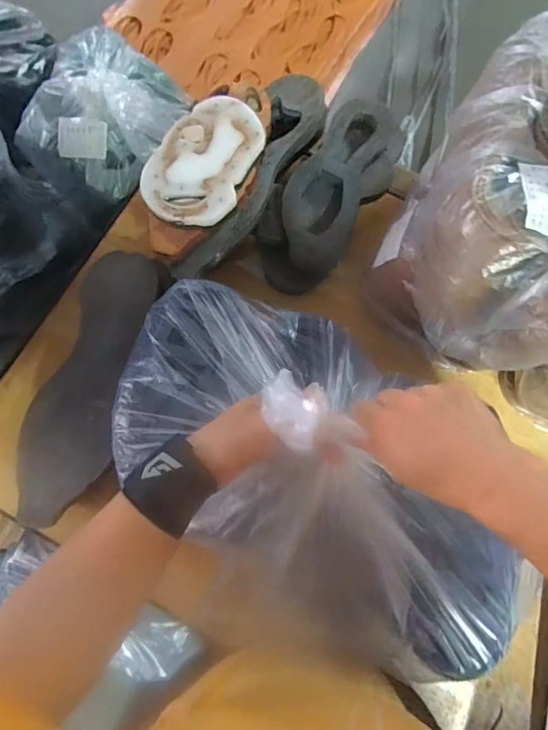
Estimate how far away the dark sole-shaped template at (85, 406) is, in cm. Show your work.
Edges: (130, 253), (38, 529)
Actual size ≈ 32.5 cm
Apparent size = √((130 - 38)² + (529 - 253)²) = 291 px
Focal length ≈ 440 px
Distance = focal length × actual size / apparent size = 440 × 32.5 / 291 = 49.1 cm
